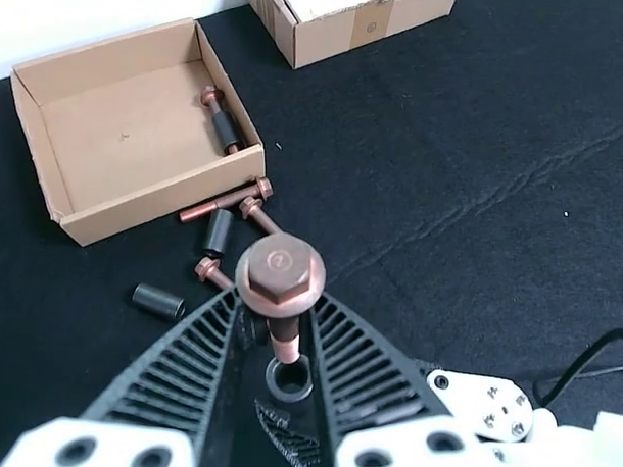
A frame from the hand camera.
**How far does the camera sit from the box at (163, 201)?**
34.5 centimetres

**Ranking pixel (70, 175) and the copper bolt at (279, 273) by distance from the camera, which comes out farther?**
pixel (70, 175)

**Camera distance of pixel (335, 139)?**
40.3 centimetres

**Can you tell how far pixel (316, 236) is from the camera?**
36.2 centimetres

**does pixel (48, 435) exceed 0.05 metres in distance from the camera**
yes

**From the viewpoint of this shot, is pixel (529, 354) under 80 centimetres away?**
yes

